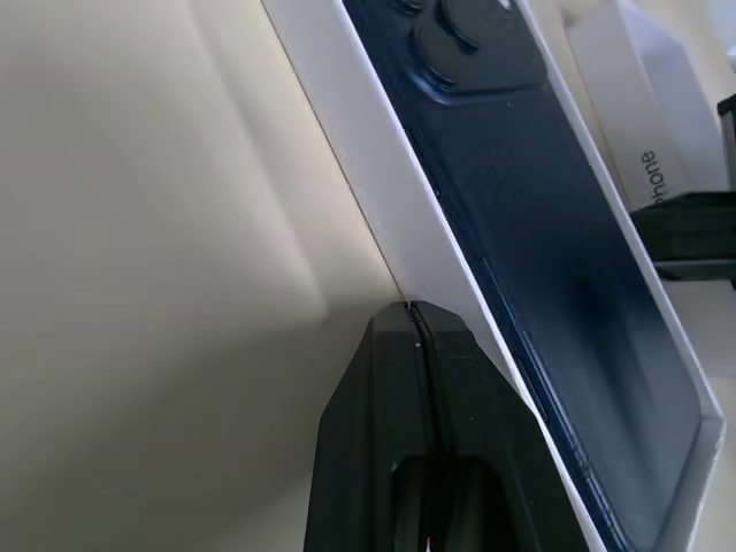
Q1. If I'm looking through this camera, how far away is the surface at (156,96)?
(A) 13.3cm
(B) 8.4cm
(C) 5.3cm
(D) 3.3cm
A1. B

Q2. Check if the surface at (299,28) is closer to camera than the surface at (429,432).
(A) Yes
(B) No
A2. B

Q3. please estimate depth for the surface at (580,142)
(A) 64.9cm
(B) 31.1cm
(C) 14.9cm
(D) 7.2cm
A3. C

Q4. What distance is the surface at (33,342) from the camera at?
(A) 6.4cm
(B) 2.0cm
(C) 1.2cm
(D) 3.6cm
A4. A

